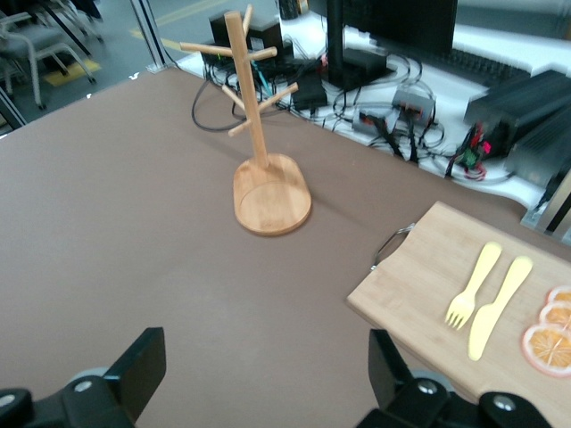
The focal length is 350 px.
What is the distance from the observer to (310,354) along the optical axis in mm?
439

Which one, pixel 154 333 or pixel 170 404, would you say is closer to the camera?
pixel 154 333

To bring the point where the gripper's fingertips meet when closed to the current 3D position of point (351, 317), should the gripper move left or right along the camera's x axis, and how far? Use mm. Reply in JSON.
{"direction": "right", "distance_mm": 95}

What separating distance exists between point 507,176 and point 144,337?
688mm

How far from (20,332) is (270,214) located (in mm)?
414

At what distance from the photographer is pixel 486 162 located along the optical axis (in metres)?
0.663

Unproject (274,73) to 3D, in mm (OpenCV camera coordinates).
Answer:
(-39, -402, 959)

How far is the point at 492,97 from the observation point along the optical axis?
2.341 feet

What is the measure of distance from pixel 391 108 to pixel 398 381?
714 mm

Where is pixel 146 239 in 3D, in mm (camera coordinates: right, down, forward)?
(-250, 38, 608)

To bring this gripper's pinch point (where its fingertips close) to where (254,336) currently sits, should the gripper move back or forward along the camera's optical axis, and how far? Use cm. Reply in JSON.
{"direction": "forward", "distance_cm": 29.9}

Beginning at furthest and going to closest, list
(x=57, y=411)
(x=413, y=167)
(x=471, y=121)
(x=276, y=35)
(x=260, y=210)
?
(x=276, y=35)
(x=471, y=121)
(x=413, y=167)
(x=260, y=210)
(x=57, y=411)

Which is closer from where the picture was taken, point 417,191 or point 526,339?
point 526,339

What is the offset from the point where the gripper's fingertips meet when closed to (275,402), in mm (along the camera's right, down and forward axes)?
(-5, 155, 240)

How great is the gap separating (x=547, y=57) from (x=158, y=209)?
3.512 feet

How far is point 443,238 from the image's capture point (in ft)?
1.707

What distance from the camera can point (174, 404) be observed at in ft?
1.358

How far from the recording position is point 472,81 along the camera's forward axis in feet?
2.899

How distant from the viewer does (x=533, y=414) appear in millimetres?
92

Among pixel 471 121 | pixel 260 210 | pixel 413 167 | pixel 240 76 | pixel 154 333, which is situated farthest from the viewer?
pixel 471 121

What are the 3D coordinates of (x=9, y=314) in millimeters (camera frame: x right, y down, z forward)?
(-430, 149, 528)

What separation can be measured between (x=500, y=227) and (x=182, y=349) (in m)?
0.507

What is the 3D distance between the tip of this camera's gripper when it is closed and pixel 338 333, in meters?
0.313

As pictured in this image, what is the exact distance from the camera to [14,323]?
1.692ft

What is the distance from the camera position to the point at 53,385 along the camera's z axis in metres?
0.445

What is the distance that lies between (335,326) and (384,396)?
1.139 ft

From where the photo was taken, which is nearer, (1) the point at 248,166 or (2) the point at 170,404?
(2) the point at 170,404
